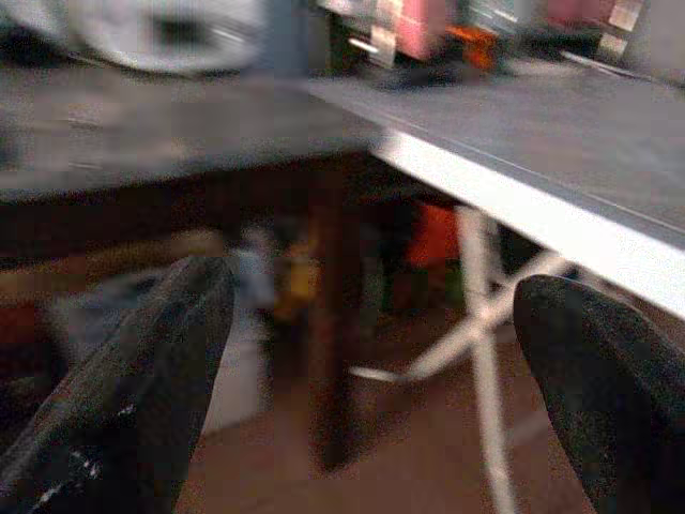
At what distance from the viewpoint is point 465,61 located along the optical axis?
0.776 meters

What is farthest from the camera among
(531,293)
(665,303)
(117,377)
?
(665,303)

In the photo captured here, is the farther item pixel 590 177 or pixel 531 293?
pixel 590 177

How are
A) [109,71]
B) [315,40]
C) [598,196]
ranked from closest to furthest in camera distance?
[598,196]
[109,71]
[315,40]

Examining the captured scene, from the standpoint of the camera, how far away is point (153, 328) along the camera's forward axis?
0.069 meters

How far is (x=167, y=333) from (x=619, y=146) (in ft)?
1.749

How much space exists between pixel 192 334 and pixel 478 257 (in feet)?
2.392

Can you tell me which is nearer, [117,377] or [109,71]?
[117,377]

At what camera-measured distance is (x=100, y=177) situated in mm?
396

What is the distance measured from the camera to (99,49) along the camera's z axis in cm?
70.3

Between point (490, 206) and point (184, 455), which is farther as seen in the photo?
point (490, 206)

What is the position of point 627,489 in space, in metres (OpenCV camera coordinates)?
(0.042, 0.035, 0.066)

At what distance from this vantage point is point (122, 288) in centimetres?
93.5

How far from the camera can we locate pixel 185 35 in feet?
2.436

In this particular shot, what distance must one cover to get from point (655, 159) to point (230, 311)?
1.616 ft

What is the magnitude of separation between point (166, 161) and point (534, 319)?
15.76 inches

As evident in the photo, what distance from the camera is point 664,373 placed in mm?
64

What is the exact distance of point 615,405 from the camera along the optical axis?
68mm

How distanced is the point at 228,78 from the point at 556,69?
2.135 ft

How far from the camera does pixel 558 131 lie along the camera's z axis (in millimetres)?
517

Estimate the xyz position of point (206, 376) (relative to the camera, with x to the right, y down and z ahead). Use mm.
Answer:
(-27, 23, 82)

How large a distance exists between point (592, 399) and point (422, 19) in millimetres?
835

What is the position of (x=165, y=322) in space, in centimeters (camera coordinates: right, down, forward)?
(-3.0, 1.1, 7.1)
